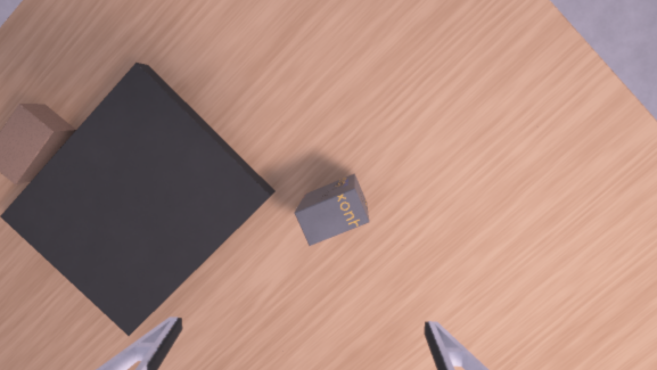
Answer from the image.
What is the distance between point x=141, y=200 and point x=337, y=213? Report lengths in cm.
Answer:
Around 18.9 cm
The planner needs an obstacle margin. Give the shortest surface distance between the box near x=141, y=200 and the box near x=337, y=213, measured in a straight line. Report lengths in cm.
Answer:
Around 2.8 cm
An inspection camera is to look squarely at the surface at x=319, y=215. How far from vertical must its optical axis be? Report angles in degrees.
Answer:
Around 0 deg
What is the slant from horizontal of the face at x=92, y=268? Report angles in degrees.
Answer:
Around 0 deg
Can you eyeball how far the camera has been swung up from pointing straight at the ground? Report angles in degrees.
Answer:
Around 12 deg
